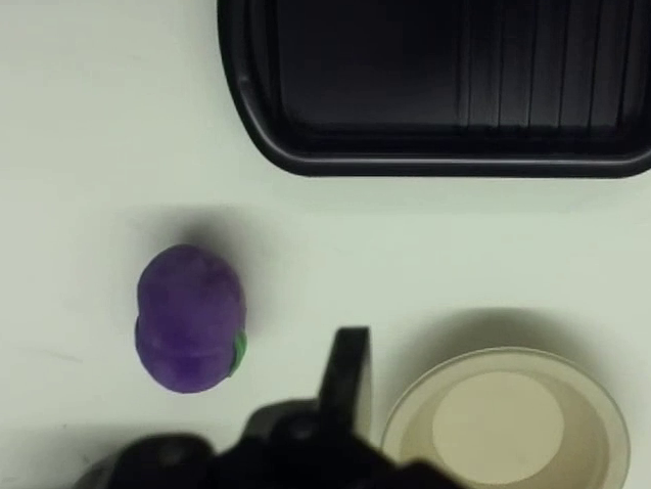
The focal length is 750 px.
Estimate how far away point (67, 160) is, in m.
0.439
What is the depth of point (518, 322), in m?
0.480
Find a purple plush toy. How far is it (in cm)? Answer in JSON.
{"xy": [189, 331], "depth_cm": 40.9}
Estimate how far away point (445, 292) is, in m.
0.472
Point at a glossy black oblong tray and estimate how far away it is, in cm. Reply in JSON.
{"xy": [466, 32], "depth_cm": 41.2}
